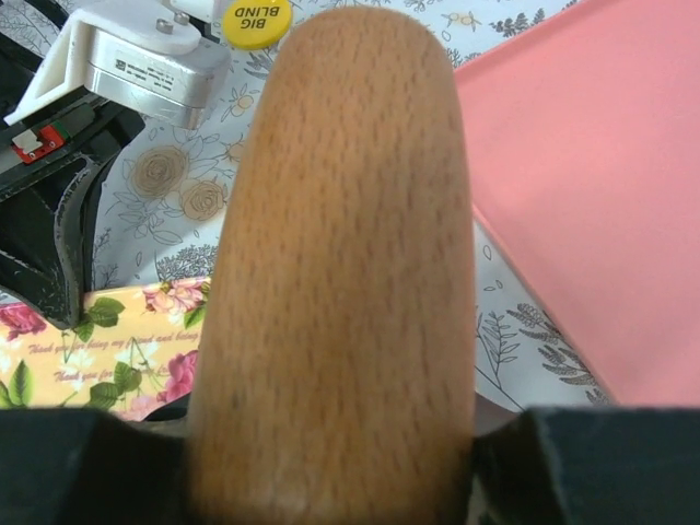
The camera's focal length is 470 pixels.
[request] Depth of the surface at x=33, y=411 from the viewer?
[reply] Somewhere near 3.3 cm.
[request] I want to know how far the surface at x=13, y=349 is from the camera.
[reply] The camera is 26.0 cm from the surface at x=13, y=349.
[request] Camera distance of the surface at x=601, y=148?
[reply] Around 25.6 cm.
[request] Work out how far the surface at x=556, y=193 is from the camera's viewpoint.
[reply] 25.0 cm, roughly.
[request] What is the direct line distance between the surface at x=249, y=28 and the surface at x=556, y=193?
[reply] 23.0 cm or so.
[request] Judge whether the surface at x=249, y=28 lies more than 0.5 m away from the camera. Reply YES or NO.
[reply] NO
